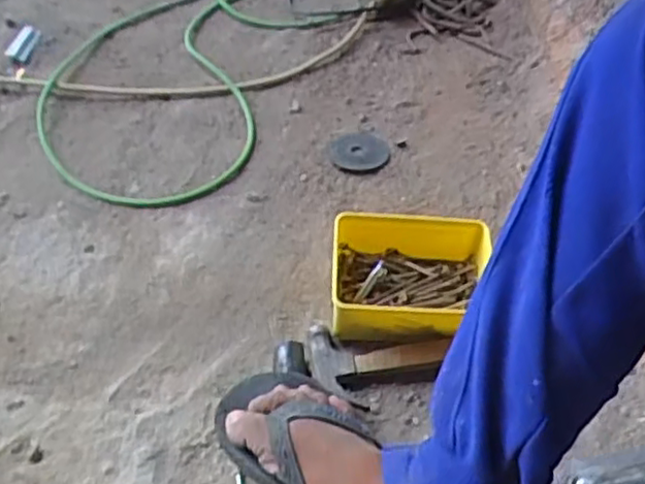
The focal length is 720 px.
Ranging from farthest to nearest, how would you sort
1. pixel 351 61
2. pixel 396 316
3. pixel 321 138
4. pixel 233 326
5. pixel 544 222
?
pixel 351 61
pixel 321 138
pixel 233 326
pixel 396 316
pixel 544 222

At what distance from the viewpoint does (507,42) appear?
104.2cm

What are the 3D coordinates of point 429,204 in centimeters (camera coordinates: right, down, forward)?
(12.6, -4.3, 83.5)

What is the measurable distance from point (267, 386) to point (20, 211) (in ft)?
1.281

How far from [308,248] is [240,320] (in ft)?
0.366

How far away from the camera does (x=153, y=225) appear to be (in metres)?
0.819

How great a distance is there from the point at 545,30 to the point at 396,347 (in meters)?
0.567

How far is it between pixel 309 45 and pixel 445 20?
0.686ft

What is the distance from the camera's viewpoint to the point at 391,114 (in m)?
0.932

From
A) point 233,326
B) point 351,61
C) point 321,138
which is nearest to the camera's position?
point 233,326

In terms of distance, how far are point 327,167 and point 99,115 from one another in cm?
31.3

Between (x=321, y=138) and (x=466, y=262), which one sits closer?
(x=466, y=262)

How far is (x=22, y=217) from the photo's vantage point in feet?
2.726

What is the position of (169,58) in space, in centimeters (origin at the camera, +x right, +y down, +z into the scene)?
(-21.0, -25.5, 102.7)

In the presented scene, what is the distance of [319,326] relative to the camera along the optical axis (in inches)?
28.41

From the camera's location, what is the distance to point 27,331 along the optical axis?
2.403 feet

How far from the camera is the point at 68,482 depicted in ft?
2.098

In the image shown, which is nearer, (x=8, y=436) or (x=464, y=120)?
(x=8, y=436)

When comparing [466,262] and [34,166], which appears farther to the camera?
[34,166]

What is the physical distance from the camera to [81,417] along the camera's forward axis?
2.212 feet

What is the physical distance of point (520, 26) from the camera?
105.4 centimetres

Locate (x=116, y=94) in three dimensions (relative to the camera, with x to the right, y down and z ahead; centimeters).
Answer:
(-26.3, -19.0, 95.7)

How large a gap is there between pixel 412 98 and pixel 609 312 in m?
0.597
